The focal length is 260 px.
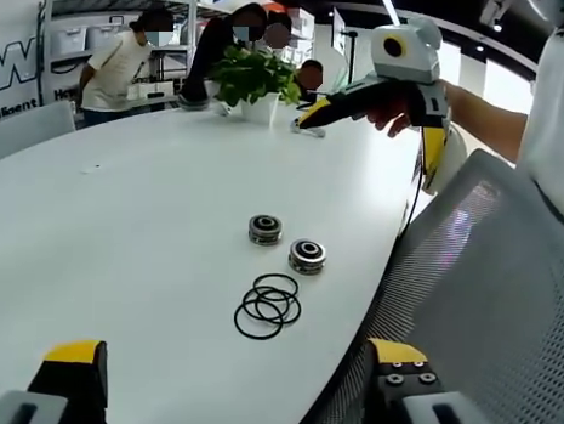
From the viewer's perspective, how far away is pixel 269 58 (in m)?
0.838

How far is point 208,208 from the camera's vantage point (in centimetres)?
36.6

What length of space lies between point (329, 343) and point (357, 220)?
9.06 inches

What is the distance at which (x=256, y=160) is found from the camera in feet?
1.867

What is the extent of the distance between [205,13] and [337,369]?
3.345 m

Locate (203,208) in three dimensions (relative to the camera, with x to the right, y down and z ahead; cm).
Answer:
(-11.5, -0.6, 36.4)

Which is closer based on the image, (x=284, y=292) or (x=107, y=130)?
(x=284, y=292)

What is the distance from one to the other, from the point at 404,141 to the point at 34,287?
142.5 cm

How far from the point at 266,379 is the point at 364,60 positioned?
5.959 m

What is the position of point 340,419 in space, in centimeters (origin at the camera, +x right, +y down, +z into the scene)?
(5.1, 15.4, 14.4)

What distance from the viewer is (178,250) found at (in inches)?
10.92

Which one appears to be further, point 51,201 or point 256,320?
point 51,201

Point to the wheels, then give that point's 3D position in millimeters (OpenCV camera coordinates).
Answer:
(266, 230), at (-19, 22, 306)

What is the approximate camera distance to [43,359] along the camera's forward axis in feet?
0.388

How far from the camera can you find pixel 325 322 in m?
0.223

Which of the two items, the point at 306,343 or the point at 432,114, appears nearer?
the point at 306,343

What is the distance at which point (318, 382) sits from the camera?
0.169 metres

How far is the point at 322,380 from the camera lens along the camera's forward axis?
0.560ft
